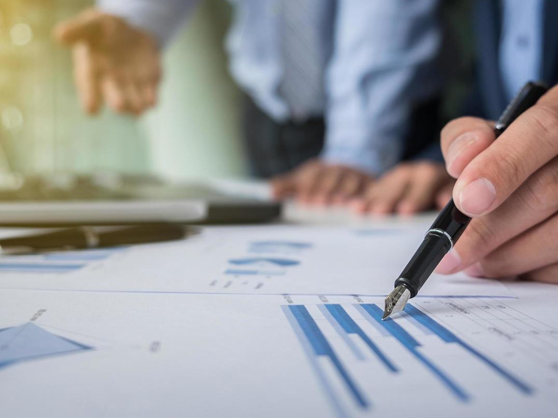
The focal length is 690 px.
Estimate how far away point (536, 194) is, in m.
0.330
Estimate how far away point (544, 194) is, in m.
0.329
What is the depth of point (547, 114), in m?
0.328
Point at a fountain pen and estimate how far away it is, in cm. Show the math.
Pixel: (450, 219)
Endpoints: (385, 317), (536, 82)
Size in the image = sqrt((536 - 385)^2 + (317 - 82)^2) = 279 px
Physical size: about 12.5 cm
Depth = focal length * physical size / size in the image = 690 * 12.5 / 279 = 30.9 cm
